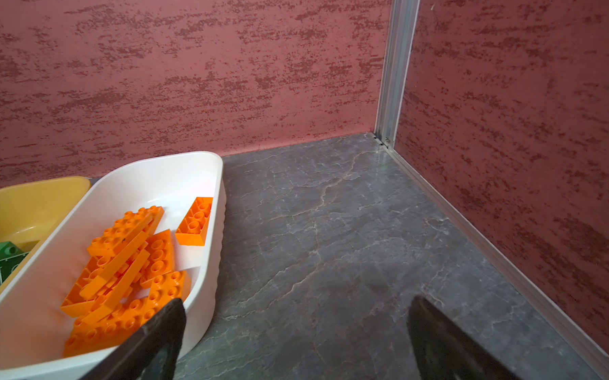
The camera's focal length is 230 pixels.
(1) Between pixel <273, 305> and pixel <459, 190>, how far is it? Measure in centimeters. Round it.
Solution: 32 cm.
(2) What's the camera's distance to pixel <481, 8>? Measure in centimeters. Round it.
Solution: 28 cm.
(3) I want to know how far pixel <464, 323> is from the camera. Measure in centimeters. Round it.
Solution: 21 cm.
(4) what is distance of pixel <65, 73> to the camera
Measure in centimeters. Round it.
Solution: 34 cm.
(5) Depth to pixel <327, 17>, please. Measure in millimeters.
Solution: 379 mm.
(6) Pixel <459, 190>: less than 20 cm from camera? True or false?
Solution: False.
